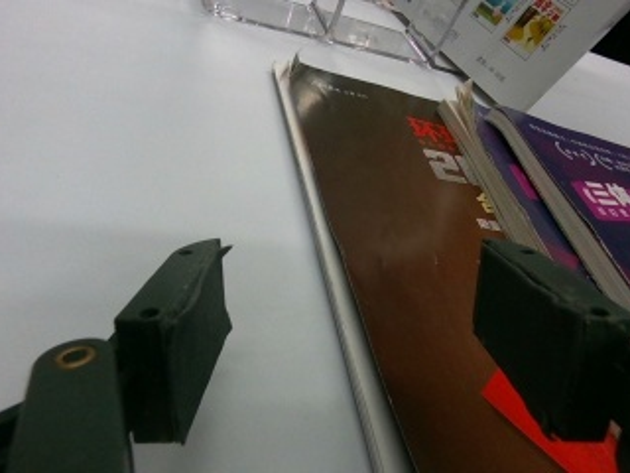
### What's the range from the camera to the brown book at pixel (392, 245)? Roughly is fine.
16 centimetres

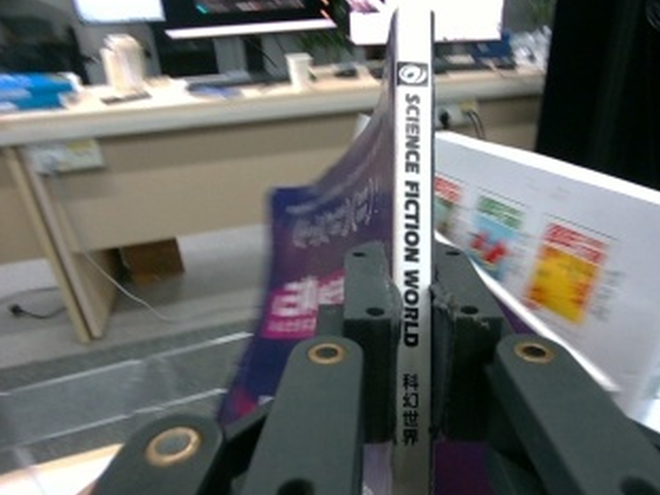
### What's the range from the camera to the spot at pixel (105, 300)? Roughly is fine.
169 centimetres

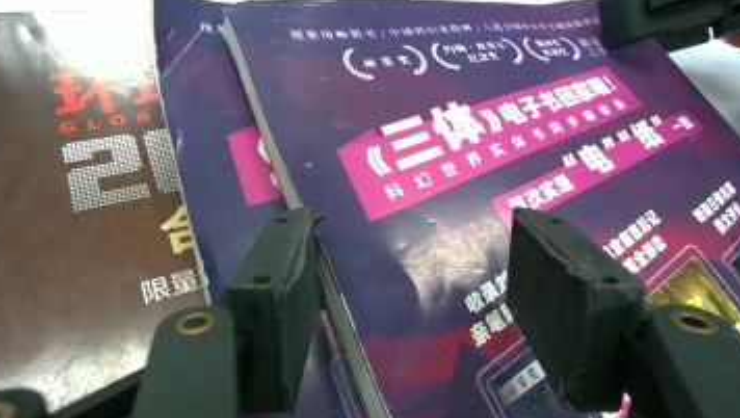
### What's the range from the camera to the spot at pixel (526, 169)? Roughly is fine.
14 centimetres

